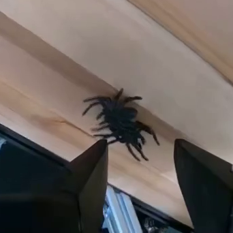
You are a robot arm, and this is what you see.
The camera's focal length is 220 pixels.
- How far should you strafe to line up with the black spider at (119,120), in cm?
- 1.3 centimeters to the left.
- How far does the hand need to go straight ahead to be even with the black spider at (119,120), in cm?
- 0.8 centimeters.
